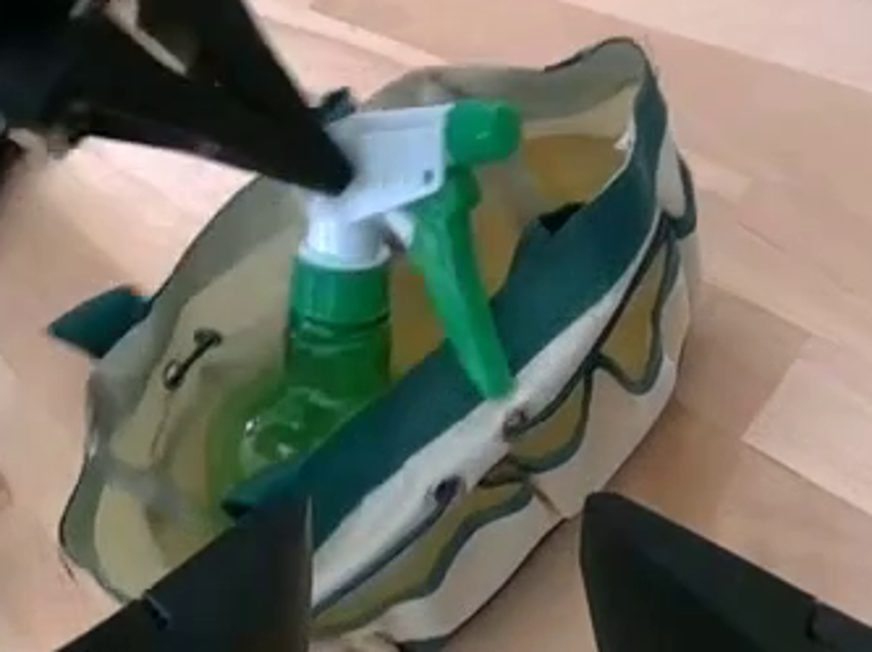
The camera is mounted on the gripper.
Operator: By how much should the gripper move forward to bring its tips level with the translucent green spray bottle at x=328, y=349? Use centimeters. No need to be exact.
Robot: Roughly 12cm.
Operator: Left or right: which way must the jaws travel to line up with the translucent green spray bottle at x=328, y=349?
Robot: Going by the photo, left.
